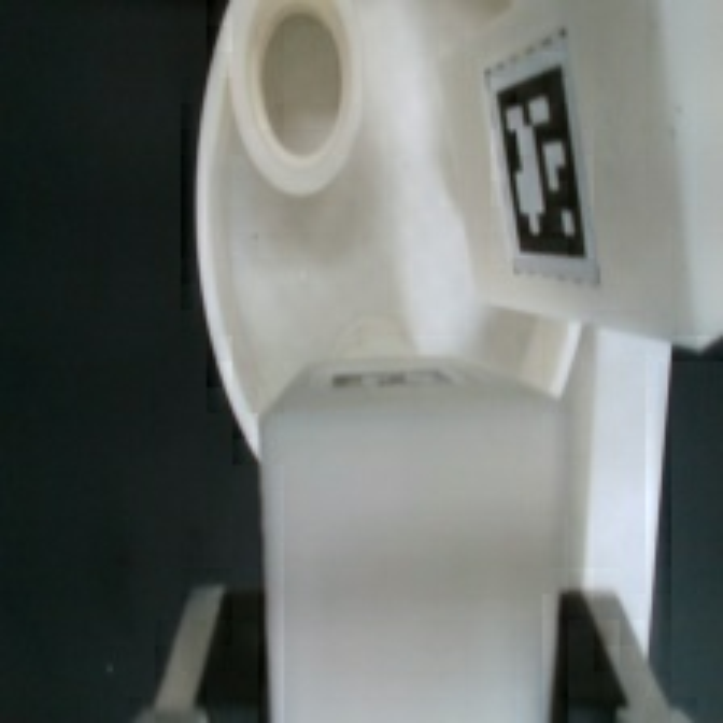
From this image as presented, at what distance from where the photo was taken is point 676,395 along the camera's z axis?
0.172 meters

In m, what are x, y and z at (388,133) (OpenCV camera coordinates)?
(0.007, -0.037, 0.151)

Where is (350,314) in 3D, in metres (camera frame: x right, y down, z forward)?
(-0.005, -0.007, 0.155)

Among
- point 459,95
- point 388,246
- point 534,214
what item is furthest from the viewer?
point 388,246

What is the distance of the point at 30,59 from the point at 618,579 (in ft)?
0.622

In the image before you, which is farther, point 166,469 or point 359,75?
point 166,469

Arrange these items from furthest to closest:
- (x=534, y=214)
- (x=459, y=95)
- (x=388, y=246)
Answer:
(x=388, y=246), (x=459, y=95), (x=534, y=214)

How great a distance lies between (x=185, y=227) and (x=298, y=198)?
36mm

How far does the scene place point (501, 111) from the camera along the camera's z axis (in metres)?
0.109

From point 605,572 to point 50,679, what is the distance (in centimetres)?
17.8

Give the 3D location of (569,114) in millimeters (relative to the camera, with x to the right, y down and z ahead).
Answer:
(35, -24, 89)

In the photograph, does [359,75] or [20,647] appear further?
[20,647]

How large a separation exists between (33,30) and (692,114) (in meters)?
0.165

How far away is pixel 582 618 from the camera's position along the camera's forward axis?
3.12 inches

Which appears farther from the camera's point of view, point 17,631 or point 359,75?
point 17,631

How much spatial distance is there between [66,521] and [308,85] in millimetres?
111

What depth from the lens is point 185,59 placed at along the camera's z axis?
0.497 feet

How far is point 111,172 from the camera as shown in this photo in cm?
15.4

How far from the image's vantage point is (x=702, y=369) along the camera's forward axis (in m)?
0.171

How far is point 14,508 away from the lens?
16.4 cm

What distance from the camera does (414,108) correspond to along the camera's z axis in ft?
0.494

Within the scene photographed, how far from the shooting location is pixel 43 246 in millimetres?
156
